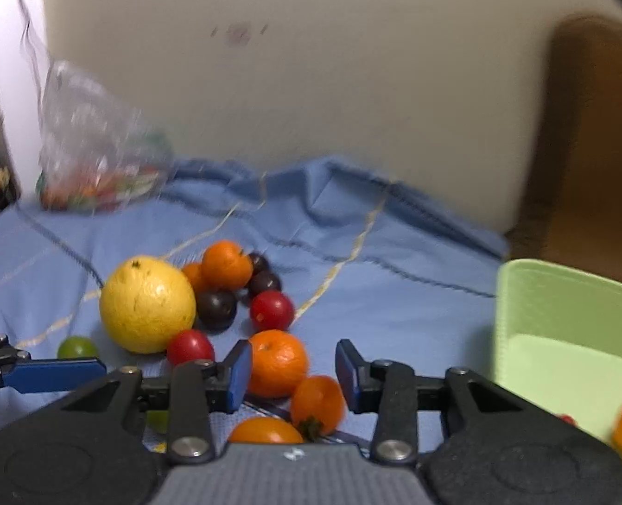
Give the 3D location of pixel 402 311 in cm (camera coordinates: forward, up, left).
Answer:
(24.6, -4.3, -6.7)

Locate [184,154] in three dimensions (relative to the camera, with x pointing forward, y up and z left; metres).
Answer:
(0.507, 0.157, 0.198)

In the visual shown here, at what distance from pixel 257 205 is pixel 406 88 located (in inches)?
8.46

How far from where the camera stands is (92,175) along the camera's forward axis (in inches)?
16.21

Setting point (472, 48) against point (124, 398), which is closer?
point (124, 398)

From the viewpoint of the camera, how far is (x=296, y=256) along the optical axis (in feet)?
1.014

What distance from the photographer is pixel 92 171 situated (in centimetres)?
41.1

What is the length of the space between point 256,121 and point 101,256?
0.831 ft

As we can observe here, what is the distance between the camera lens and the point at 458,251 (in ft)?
1.020

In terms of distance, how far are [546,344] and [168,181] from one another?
48.9 centimetres

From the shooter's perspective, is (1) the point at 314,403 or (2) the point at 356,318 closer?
(1) the point at 314,403

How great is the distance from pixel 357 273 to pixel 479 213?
17.3cm

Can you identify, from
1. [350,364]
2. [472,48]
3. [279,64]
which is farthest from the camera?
[279,64]

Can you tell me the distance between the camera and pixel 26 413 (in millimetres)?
154

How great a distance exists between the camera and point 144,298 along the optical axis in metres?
0.190

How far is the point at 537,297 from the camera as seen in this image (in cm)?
20.4

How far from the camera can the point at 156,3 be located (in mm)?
377

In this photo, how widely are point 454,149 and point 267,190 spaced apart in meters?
0.223

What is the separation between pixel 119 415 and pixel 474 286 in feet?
0.910

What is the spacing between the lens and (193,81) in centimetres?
43.0

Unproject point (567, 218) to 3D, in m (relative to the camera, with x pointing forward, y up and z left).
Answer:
(0.283, 0.038, -0.264)

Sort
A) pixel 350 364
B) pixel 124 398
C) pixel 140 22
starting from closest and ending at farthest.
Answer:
1. pixel 124 398
2. pixel 350 364
3. pixel 140 22
